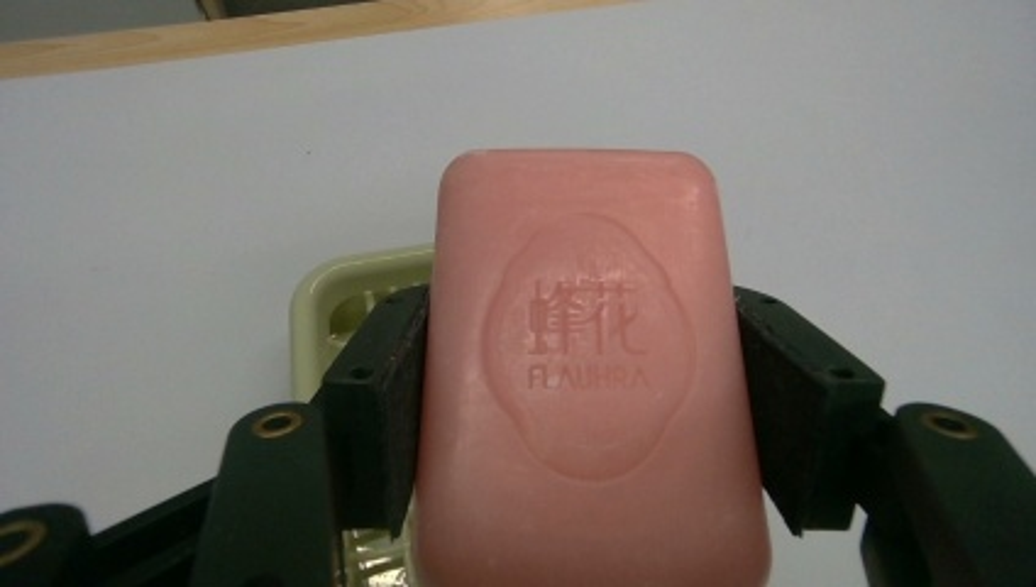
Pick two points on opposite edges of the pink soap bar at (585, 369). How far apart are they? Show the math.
Physical size ≈ 4.9 cm
Endpoints: (428, 369), (741, 369)
Apparent size = 741 - 428 = 313 px
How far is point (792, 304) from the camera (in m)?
0.229
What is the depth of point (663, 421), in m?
0.077
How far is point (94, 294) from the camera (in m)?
0.203
